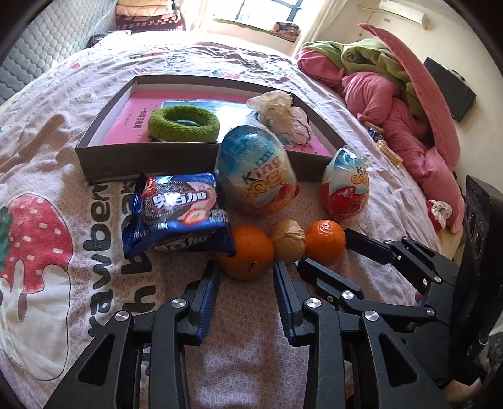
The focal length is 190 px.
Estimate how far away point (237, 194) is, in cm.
12.3
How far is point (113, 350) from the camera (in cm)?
4.4
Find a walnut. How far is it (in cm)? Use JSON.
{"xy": [288, 241], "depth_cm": 13.0}
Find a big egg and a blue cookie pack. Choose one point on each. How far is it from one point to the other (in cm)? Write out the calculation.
Big egg: pixel (257, 171), depth ≈ 11.5 cm
Blue cookie pack: pixel (175, 210), depth ≈ 10.3 cm
Gap in the image plane ≈ 5.2 cm
Depth gap = 11.5 - 10.3 = 1.2 cm
Distance = √(gap in the image plane² + depth gap²) = √(5.2² + 1.2²) = 5.3 cm
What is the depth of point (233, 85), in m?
0.290
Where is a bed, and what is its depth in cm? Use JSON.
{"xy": [370, 151], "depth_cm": 36.4}
